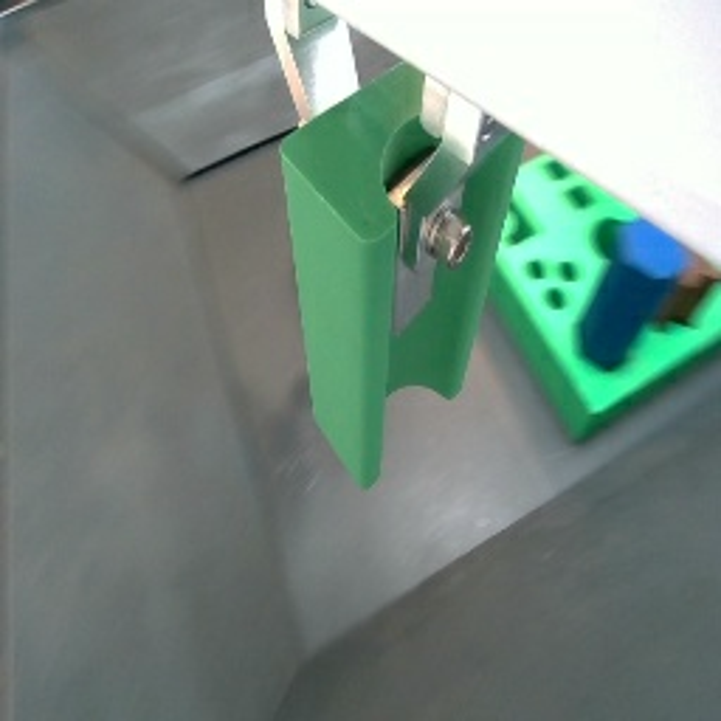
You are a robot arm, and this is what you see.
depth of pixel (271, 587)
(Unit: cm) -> about 37.9 centimetres
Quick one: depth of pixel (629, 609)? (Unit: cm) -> about 28.0 centimetres
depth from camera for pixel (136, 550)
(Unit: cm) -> about 32.5 centimetres
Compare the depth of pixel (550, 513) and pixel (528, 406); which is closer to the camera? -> pixel (550, 513)
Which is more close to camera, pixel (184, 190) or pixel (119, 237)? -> pixel (119, 237)
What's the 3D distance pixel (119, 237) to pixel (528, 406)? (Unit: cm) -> about 45.8 centimetres
